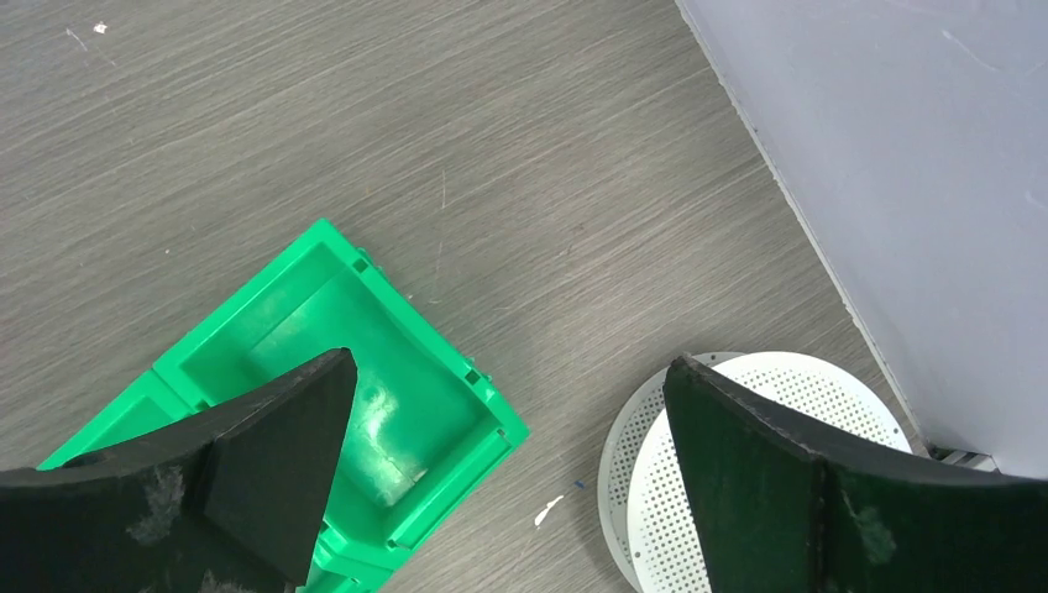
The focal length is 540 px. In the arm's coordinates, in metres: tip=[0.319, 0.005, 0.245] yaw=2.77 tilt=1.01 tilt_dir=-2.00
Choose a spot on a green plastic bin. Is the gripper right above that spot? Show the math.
Green plastic bin: pixel (434, 431)
Spot straight below the gripper: (482, 371)
Gap right in the image ≈ -0.030 m
Gap up in the image ≈ -0.042 m
Image right, in the arm's axes = (cos(yaw), sin(yaw)) = (cos(2.77), sin(2.77)) = (-0.932, 0.363)
Image up, in the arm's axes = (-sin(yaw), cos(yaw)) = (-0.363, -0.932)
Move = gap right × image right + gap up × image up = -0.030 × (-0.932, 0.363) + (-0.042) × (-0.363, -0.932) = (0.043, 0.028) m
Target = tip + move = (0.319, 0.005) + (0.043, 0.028) = (0.362, 0.033) m
Length of the move = √(0.043² + 0.028²) = 0.051 m
Lined up (within 0.02 m)? 0.051 ≥ 0.02, so no
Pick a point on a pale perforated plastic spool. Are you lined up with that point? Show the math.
Pale perforated plastic spool: pixel (795, 379)
Spot straight below the gripper: (482, 371)
Gap right in the image ≈ 0.200 m
Gap up in the image ≈ -0.006 m
Image right, in the arm's axes = (cos(yaw), sin(yaw)) = (cos(2.77), sin(2.77)) = (-0.932, 0.363)
Image up, in the arm's axes = (-sin(yaw), cos(yaw)) = (-0.363, -0.932)
Move = gap right × image right + gap up × image up = 0.200 × (-0.932, 0.363) + (-0.006) × (-0.363, -0.932) = (-0.184, 0.078) m
Target = tip + move = (0.319, 0.005) + (-0.184, 0.078) = (0.135, 0.083) m
Length of the move = √((-0.184)² + 0.078²) = 0.200 m
Lined up (within 0.02 m)? 0.200 ≥ 0.02, so no
